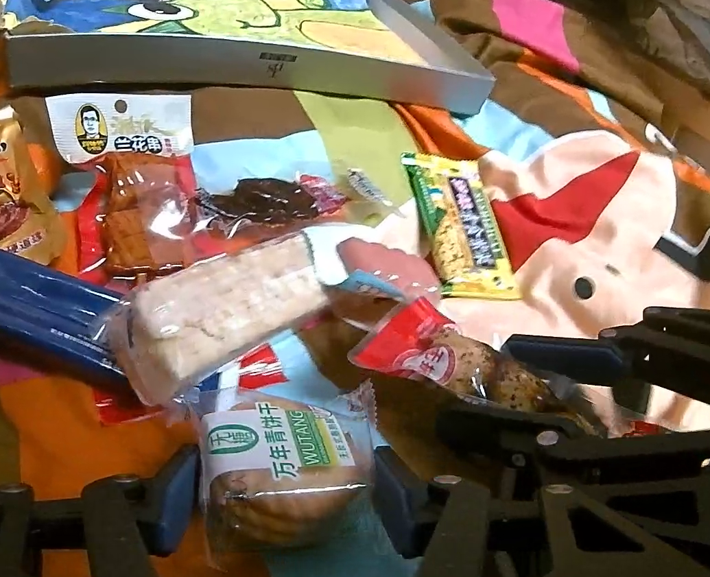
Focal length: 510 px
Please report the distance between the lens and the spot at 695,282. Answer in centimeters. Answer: 30.0 cm
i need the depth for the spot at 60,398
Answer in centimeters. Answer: 15.9 cm
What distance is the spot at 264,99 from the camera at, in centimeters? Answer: 30.7 cm
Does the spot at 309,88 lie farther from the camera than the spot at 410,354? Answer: yes
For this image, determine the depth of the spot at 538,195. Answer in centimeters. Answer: 37.4 cm
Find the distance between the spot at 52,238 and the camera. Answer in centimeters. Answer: 18.9 cm
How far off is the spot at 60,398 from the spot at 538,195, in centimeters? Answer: 34.6 cm
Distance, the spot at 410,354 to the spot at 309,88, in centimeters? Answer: 21.5 cm
